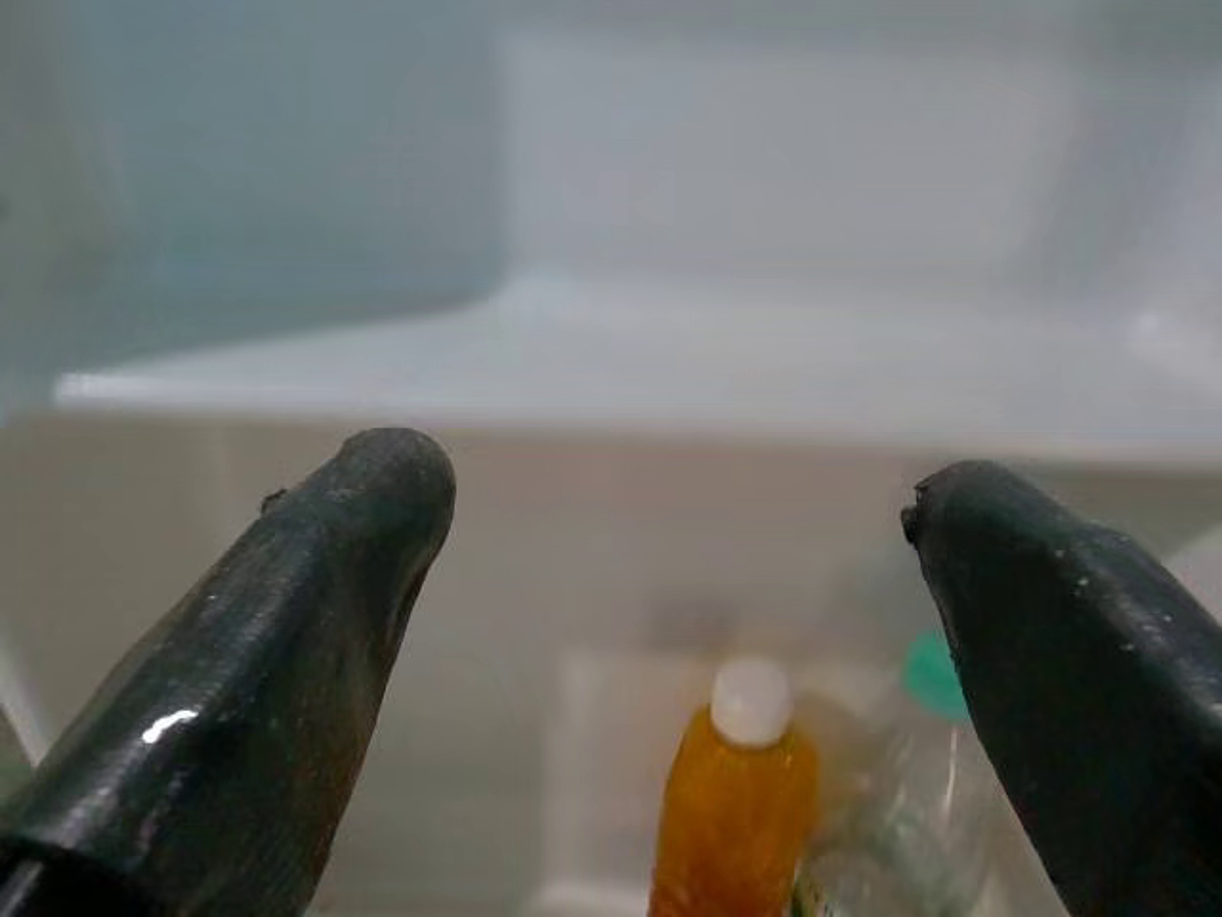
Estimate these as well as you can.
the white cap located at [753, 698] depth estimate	29.9 cm
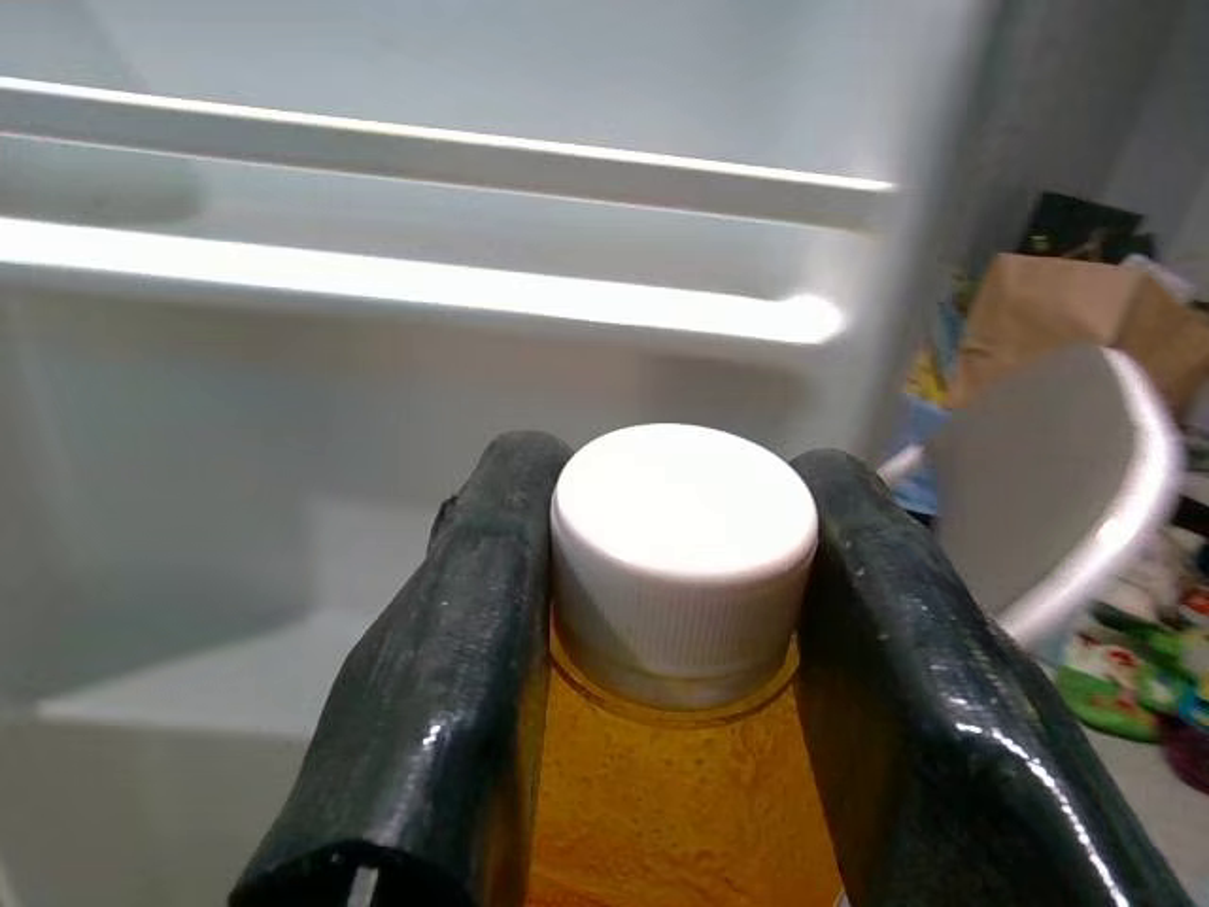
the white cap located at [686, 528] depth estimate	7.5 cm
